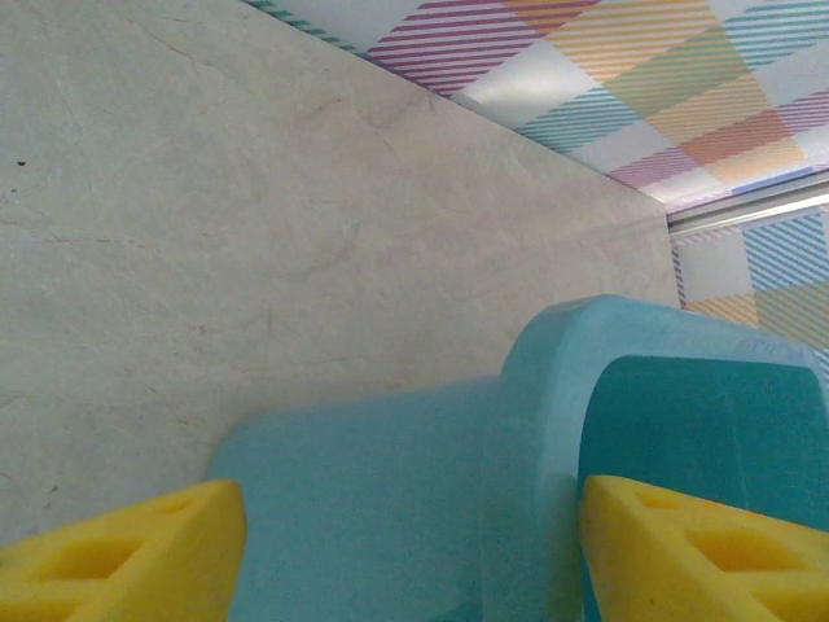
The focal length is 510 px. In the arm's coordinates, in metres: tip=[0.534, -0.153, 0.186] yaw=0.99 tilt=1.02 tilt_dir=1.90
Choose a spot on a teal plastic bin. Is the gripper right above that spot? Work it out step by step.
Teal plastic bin: pixel (421, 506)
Going straight down, the gripper lands at: (125, 482)
Gap right in the picture ≈ 0.032 m
Gap up in the picture ≈ -0.003 m
Picture right, in the arm's axes = (cos(yaw), sin(yaw)) = (cos(0.99), sin(0.99)) = (0.549, 0.836)
Picture up, in the arm's axes = (-sin(yaw), cos(yaw)) = (-0.836, 0.549)
Move = gap right × picture right + gap up × picture up = 0.032 × (0.549, 0.836) + (-0.003) × (-0.836, 0.549) = (0.020, 0.025) m
Target = tip + move = (0.534, -0.153) + (0.020, 0.025) = (0.554, -0.128) m
Distance to move = √(0.020² + 0.025²) = 0.032 m
Lined up (within 0.02 m)? 0.032 ≥ 0.02, so no
